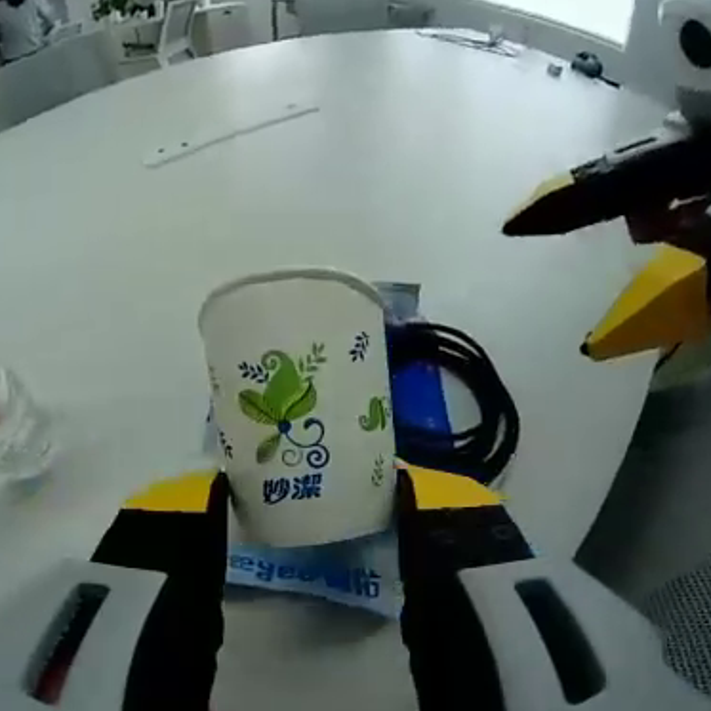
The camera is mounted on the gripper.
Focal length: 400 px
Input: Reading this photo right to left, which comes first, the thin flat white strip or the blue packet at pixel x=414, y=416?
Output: the blue packet
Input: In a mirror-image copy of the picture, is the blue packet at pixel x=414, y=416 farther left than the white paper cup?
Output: yes
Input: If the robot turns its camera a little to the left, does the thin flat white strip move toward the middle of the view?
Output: yes
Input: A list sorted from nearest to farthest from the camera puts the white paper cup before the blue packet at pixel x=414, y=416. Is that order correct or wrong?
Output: correct
